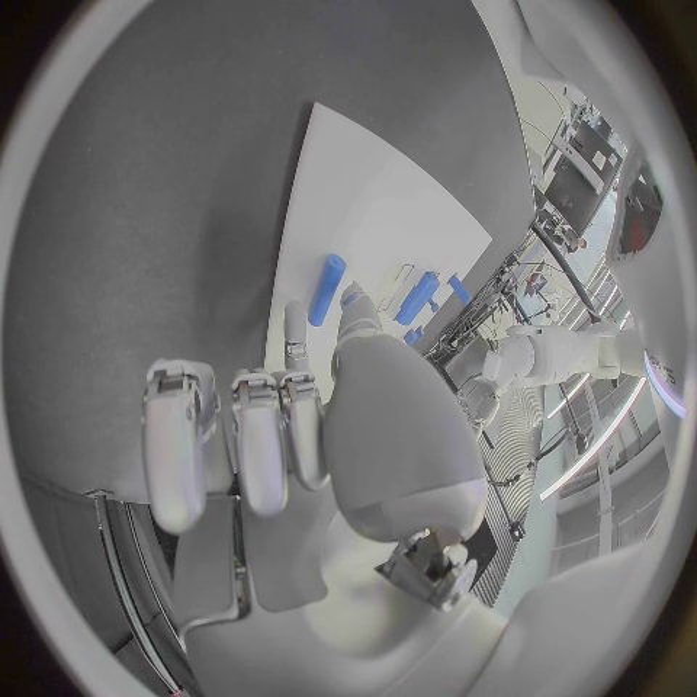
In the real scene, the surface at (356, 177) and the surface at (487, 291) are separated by 74.1 centimetres, point to point.
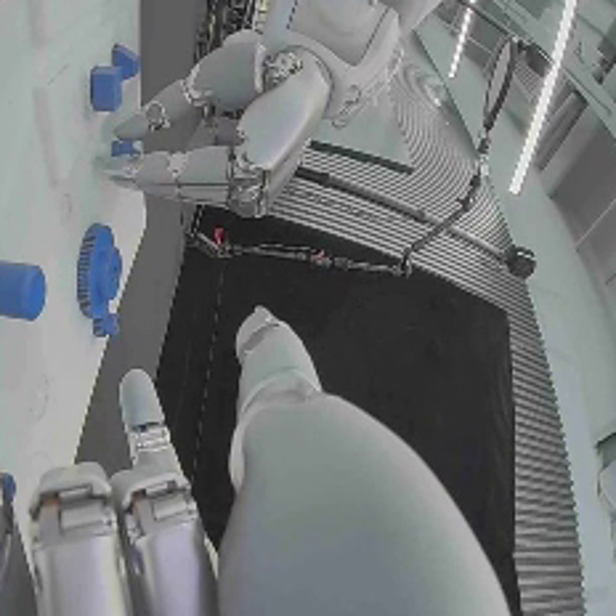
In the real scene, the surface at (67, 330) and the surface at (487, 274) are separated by 191.2 centimetres, point to point.
